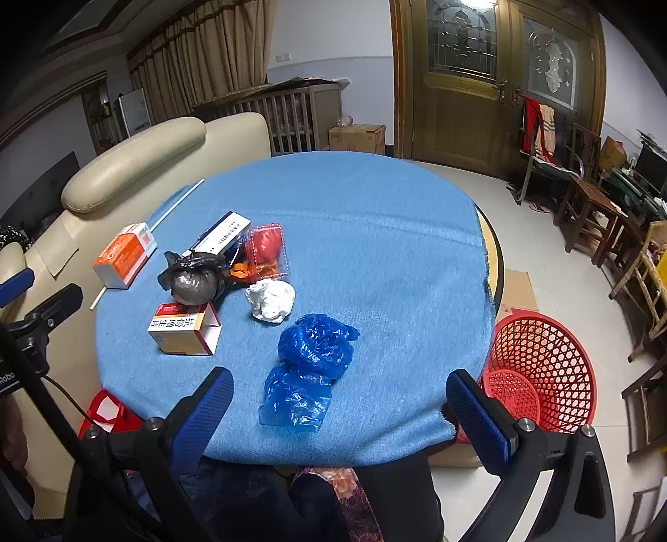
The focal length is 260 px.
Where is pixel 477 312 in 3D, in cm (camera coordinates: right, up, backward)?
(17.4, -2.5, -28.3)

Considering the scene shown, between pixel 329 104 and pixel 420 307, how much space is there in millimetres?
2334

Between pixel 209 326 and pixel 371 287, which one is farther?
pixel 371 287

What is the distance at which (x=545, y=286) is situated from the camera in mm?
1071

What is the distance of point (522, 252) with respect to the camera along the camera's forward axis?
1.270 meters

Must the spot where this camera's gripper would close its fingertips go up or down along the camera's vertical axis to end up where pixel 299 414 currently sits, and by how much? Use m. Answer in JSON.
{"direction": "down", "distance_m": 0.048}

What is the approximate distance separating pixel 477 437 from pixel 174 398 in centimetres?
28.7

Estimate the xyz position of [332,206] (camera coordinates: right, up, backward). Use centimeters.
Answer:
(-0.9, 16.7, -47.4)

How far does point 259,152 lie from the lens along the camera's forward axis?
913 millimetres

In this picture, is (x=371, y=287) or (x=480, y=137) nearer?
(x=371, y=287)

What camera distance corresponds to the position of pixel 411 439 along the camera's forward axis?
209mm

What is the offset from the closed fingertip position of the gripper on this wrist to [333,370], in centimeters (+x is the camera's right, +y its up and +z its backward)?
(-0.4, -2.6, -7.1)

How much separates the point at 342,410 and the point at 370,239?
265mm

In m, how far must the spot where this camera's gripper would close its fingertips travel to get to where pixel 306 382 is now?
0.069

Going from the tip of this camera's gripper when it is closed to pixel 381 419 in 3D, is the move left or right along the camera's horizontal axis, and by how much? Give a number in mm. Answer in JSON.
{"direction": "right", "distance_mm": 39}

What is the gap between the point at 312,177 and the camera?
58.7 centimetres

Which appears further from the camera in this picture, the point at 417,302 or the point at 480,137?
the point at 480,137

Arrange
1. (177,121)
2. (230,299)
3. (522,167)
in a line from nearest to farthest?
1. (230,299)
2. (177,121)
3. (522,167)

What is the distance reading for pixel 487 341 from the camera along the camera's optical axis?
25.4 centimetres

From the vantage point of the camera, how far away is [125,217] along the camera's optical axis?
1.607 ft

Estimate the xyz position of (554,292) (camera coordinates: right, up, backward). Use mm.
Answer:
(1199, 3, -1036)

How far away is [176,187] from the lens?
2.049ft

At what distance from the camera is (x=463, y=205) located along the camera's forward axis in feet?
1.534

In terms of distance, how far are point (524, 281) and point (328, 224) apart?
1.692ft

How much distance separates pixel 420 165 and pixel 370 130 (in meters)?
0.622

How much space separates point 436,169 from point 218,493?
2.611 meters

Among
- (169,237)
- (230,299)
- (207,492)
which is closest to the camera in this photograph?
(207,492)
